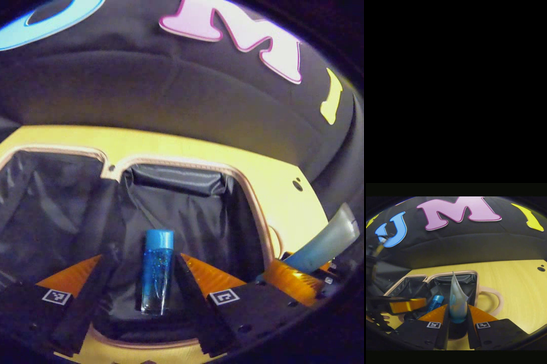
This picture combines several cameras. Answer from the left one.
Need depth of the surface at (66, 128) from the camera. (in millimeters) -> 346 millimeters
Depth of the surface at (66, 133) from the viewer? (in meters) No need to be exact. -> 0.34 meters
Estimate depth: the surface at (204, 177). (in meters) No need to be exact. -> 0.29 meters
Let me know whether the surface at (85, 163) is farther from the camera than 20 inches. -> No
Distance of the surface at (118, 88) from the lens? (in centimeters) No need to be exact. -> 27 centimeters
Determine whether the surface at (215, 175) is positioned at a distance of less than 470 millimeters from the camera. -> Yes
